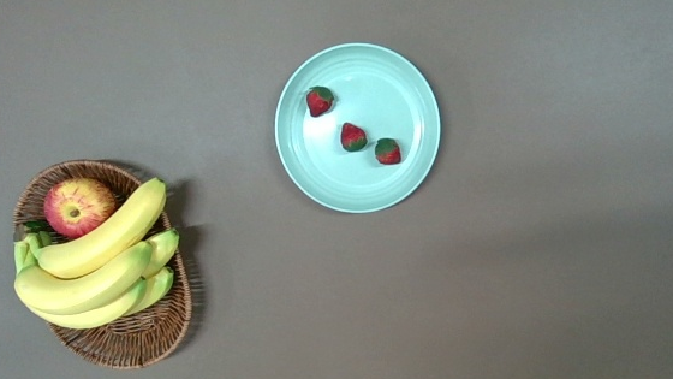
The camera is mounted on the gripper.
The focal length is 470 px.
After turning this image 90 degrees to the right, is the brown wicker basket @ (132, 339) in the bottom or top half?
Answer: Top.
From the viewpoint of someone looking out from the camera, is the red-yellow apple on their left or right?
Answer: Left.
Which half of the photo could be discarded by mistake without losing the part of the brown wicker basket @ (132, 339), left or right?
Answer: Right.
